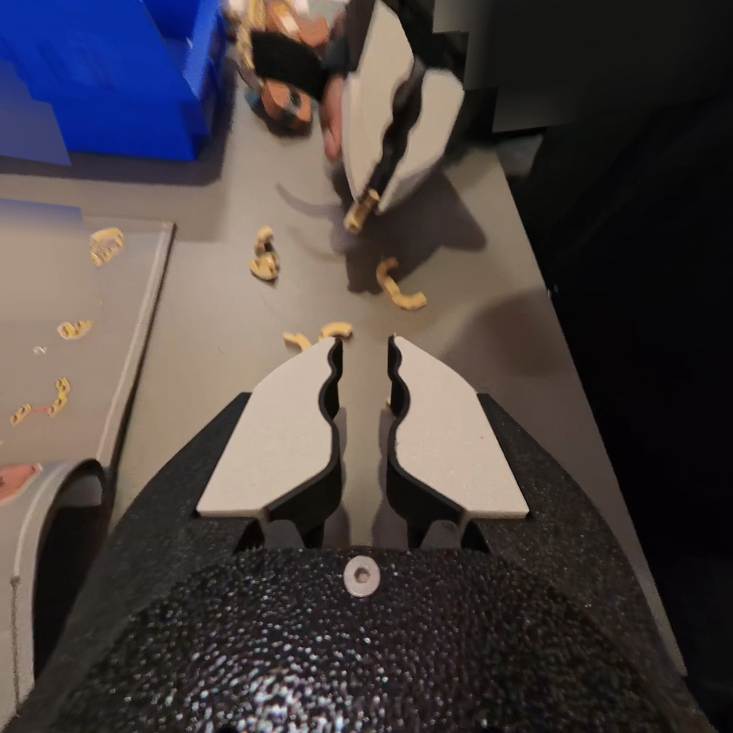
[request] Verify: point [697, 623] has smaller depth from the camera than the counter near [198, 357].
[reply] no
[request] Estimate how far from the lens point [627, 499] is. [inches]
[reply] 9 in
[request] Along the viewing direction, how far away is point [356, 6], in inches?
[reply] 6 in
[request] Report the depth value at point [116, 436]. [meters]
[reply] 0.17 m
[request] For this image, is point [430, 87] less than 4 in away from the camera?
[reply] no
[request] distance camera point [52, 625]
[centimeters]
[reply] 14 cm
